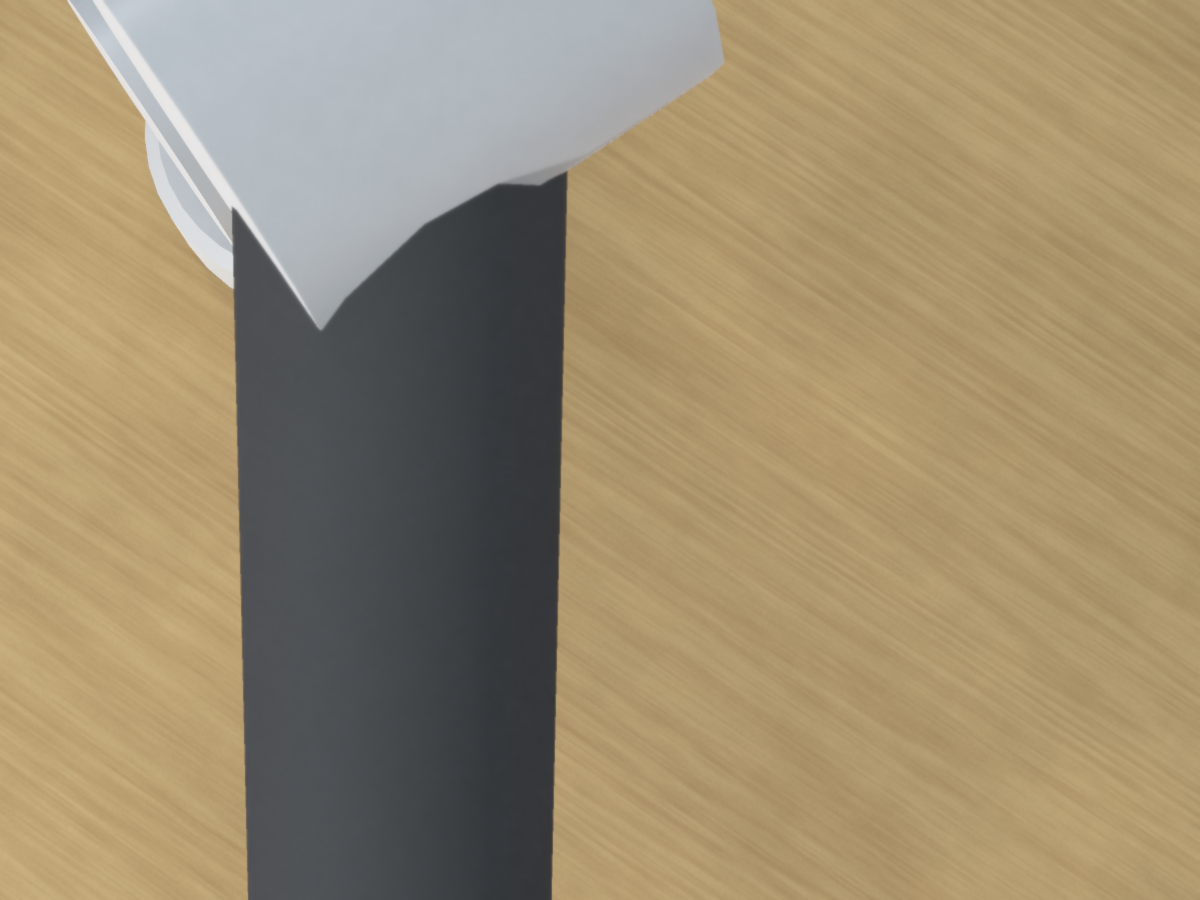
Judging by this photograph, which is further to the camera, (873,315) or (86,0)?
(873,315)

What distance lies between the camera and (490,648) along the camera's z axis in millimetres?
405

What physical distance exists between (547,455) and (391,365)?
36 mm

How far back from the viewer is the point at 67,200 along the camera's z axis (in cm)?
68.5

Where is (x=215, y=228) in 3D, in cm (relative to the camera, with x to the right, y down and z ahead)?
(-10.3, -5.9, 64.7)

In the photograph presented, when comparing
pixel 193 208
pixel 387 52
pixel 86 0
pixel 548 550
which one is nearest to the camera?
pixel 387 52

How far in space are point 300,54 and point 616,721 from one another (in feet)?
1.096

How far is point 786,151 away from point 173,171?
172 millimetres

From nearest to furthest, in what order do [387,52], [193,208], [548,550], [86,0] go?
[387,52] → [548,550] → [86,0] → [193,208]

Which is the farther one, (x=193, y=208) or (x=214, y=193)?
(x=193, y=208)

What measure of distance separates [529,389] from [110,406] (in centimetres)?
30.4

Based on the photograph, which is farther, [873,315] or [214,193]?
[873,315]

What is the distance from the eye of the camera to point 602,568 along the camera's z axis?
666 mm

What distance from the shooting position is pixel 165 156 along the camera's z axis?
2.136 ft

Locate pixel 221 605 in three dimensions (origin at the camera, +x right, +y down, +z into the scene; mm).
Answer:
(-104, 43, 665)

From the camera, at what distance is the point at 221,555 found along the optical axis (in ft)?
2.189

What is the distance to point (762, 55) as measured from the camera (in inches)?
27.24

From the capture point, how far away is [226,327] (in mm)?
679

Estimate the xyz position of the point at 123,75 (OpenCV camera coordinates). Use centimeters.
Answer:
(-10.8, -8.5, 54.9)

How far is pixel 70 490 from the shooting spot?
2.200ft

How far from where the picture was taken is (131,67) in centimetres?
54.9

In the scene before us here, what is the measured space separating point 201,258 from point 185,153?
0.117m
